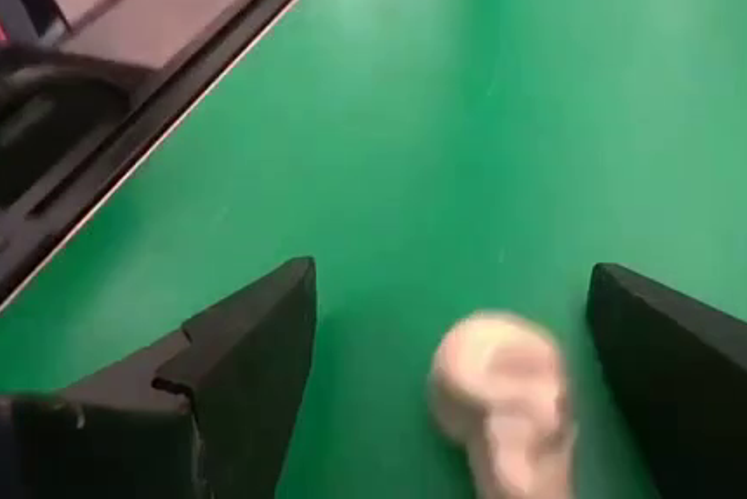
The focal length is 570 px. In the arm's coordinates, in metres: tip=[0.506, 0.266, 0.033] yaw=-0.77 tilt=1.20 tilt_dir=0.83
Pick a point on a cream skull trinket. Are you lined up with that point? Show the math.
Cream skull trinket: pixel (501, 393)
Going straight down, the gripper lands at: (461, 296)
Error right in the picture ≈ 0.005 m
Error up in the picture ≈ -0.028 m
Picture right, in the arm's axes = (cos(yaw), sin(yaw)) = (cos(-0.77), sin(-0.77)) = (0.718, -0.696)
Picture up, in the arm's axes = (-sin(yaw), cos(yaw)) = (0.696, 0.718)
Move = error right * picture right + error up * picture up = 0.005 * (0.718, -0.696) + (-0.028) * (0.696, 0.718) = (-0.016, -0.024) m
Goal = tip + move = (0.506, 0.266) + (-0.016, -0.024) = (0.490, 0.242) m
Distance to move = sqrt((-0.016)^2 + (-0.024)^2) = 0.029 m
Lined up (within 0.02 m)? 0.029 >= 0.02, so no
